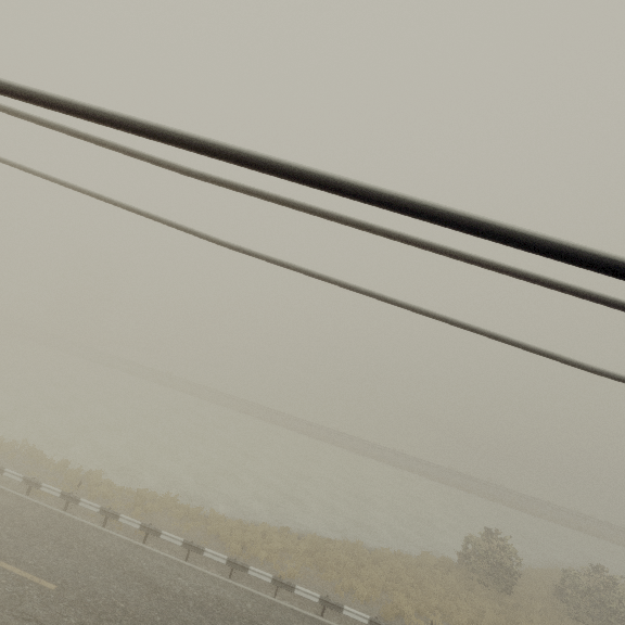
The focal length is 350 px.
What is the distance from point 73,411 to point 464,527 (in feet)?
112

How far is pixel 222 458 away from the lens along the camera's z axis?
95.8 feet

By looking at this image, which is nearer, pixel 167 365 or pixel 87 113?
pixel 87 113

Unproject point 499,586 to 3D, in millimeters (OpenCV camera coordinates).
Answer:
(10496, 15355, 20385)

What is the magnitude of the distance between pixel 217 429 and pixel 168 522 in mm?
19869

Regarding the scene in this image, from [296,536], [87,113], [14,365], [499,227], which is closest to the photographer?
[499,227]

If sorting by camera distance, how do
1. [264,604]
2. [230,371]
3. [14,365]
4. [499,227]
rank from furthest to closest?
[230,371] → [14,365] → [264,604] → [499,227]

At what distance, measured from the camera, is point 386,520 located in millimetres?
26800

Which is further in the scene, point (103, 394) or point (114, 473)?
point (103, 394)

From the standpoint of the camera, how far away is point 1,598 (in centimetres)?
1070

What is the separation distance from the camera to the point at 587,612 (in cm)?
2004

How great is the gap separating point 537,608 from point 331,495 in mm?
13758

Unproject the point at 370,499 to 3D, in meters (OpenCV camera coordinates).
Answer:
(4.83, 15.63, 29.87)

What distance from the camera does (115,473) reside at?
21.3m

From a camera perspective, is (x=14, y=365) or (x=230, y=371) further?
(x=230, y=371)

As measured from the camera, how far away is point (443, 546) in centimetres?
2523

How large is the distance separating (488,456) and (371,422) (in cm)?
2404
